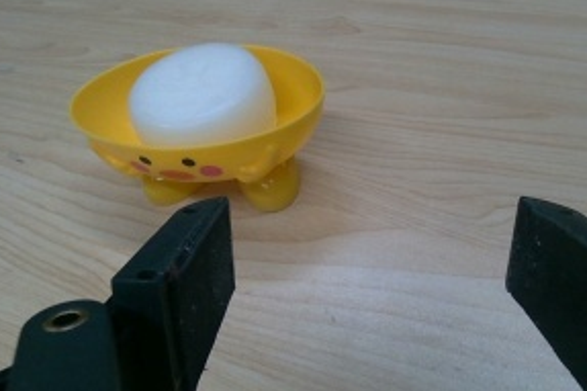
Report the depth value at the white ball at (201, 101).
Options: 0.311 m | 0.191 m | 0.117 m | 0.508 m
0.191 m
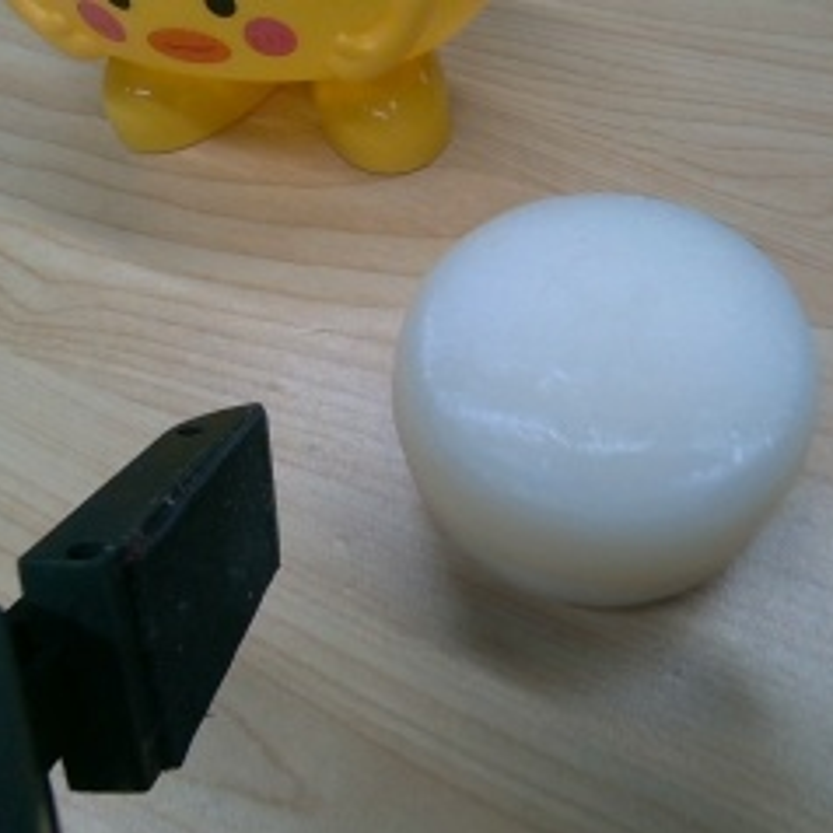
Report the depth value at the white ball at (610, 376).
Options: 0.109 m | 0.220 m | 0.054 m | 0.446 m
0.109 m
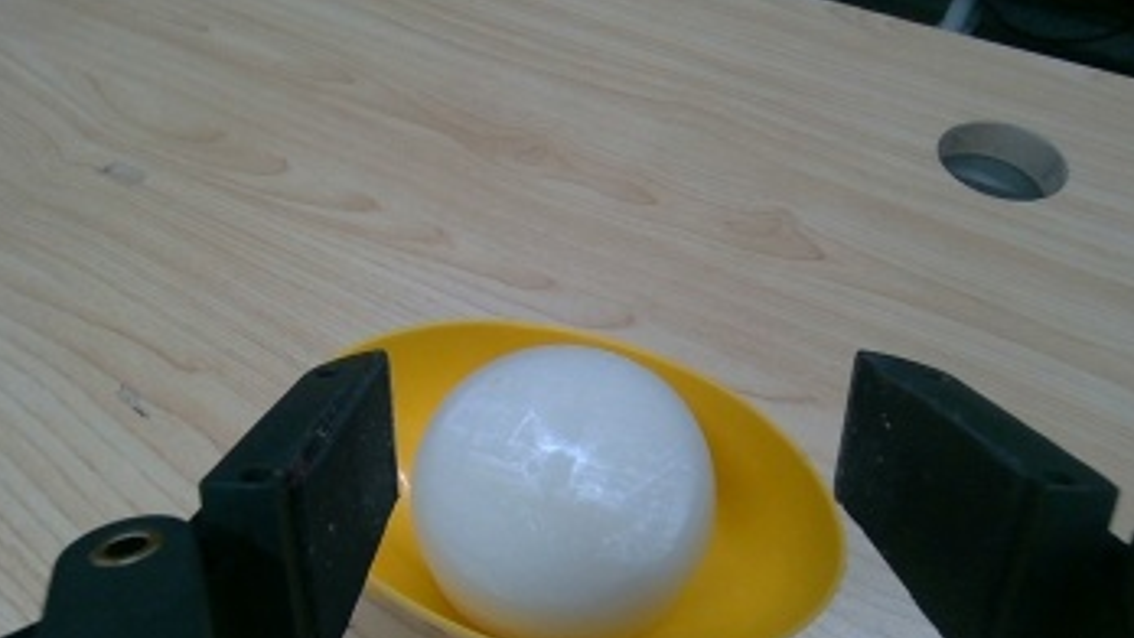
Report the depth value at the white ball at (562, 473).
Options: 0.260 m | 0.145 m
0.145 m
